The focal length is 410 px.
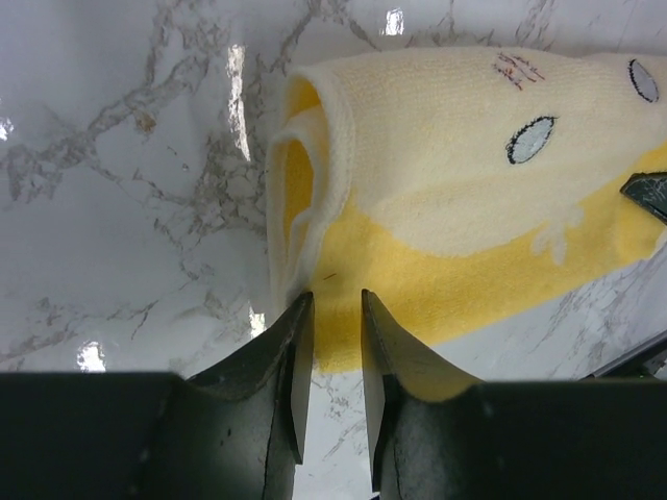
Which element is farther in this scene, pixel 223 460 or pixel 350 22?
pixel 350 22

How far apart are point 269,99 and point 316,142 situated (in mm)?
25

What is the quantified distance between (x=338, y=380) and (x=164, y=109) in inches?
6.01

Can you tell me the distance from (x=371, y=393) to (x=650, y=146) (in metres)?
0.195

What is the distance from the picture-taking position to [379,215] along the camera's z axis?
151mm

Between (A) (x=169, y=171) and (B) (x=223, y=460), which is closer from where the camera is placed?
(B) (x=223, y=460)

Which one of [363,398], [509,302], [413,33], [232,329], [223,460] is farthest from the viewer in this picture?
[363,398]

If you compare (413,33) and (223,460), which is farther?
(413,33)

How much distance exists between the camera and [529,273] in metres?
0.211

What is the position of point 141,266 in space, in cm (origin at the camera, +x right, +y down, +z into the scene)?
(-6.1, 0.4, 12.6)

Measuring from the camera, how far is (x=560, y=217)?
0.208 m

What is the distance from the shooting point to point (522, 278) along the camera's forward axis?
0.209 meters

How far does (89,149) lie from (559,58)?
0.155 m

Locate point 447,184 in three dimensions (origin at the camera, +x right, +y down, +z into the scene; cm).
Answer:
(3.9, -2.4, 14.9)

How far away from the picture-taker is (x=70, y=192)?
0.106 metres

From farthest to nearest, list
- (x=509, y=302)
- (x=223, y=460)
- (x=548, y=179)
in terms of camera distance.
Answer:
(x=509, y=302)
(x=548, y=179)
(x=223, y=460)

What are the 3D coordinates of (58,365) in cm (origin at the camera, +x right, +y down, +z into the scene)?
(-9.0, 3.6, 12.9)

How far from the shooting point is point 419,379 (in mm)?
76

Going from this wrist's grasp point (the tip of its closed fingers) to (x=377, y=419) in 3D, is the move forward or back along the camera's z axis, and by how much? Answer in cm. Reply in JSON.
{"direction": "back", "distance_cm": 5.5}

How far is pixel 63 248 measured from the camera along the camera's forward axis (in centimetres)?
11.2

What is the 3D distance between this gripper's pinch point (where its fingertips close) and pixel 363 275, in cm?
1.7

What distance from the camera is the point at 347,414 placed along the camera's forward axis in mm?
231

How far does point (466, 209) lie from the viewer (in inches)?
6.62

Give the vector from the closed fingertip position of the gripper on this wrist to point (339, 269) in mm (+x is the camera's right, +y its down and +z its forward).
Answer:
(2, -12, 3)

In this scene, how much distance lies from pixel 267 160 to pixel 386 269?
0.214 ft

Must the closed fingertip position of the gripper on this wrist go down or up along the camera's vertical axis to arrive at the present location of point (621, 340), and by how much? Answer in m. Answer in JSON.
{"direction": "down", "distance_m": 0.075}

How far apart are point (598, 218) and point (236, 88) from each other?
0.210 meters
